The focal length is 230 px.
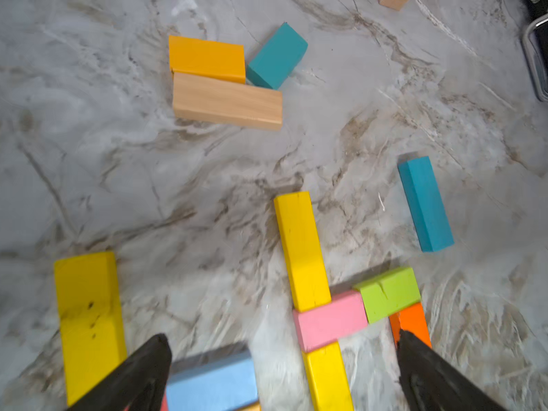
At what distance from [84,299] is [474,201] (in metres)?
0.374

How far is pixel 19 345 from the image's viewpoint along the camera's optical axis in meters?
0.151

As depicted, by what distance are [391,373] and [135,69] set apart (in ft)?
1.092

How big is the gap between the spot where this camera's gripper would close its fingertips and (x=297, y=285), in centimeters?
9.0

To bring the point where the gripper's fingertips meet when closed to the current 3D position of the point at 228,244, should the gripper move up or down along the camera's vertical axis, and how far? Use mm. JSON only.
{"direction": "up", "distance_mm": 23}

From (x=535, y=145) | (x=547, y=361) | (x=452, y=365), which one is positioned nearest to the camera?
(x=452, y=365)

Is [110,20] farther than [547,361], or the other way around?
[547,361]

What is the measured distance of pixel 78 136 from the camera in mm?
178

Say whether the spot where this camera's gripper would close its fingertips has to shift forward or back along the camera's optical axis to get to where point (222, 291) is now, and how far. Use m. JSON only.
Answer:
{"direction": "forward", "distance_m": 0.090}

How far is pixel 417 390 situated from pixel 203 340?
147 mm

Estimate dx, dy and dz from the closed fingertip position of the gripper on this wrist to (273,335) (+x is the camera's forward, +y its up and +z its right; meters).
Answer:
(0.093, -0.047, -0.004)

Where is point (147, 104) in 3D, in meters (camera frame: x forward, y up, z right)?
(0.193, 0.076, -0.102)

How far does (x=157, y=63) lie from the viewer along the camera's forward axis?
0.658ft

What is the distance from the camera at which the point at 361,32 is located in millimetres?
256

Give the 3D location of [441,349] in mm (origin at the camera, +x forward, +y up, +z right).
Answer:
(219, -135, 168)

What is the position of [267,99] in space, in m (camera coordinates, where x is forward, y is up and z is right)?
(0.203, 0.085, -0.005)

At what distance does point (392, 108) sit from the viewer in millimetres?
250

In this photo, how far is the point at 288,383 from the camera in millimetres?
183

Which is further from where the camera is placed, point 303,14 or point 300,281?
point 303,14

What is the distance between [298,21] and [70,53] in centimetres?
19.9

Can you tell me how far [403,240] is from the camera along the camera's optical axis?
228 millimetres

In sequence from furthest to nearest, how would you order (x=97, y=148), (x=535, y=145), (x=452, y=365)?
(x=535, y=145)
(x=452, y=365)
(x=97, y=148)

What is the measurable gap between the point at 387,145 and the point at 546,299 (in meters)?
0.267

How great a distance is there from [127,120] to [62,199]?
0.231 ft

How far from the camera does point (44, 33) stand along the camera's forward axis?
0.184 meters

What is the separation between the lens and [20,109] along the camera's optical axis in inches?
6.78
